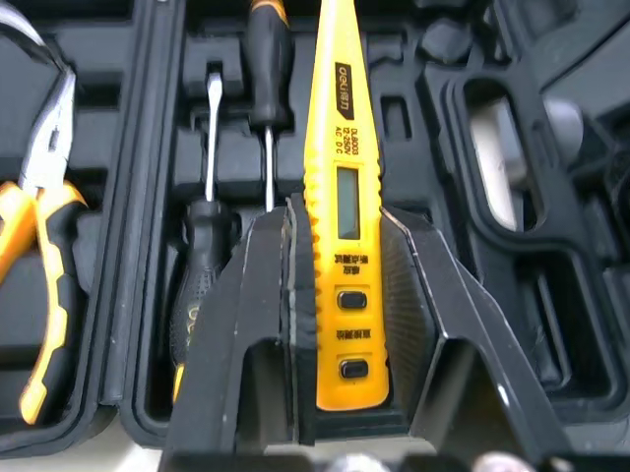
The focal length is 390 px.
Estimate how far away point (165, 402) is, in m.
0.148
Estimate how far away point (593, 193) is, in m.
0.189
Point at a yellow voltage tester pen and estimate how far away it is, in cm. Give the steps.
Pixel: (342, 169)
Opposite edges: (306, 206), (380, 203)
Apparent span = √((380 − 306)² + (206 − 203)²) = 74 px
Physical span ≈ 1.8 cm
Distance from the camera = focal length × physical span ÷ apparent span = 390 × 1.8 ÷ 74 = 9.5 cm
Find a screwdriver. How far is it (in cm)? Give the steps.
Pixel: (209, 220)
Opposite edges: (188, 236), (229, 242)
Apparent span = √((229 − 188)² + (242 − 236)²) = 41 px
Physical span ≈ 1.7 cm
Distance from the camera = focal length × physical span ÷ apparent span = 390 × 1.7 ÷ 41 = 16.2 cm
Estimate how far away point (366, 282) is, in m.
0.085
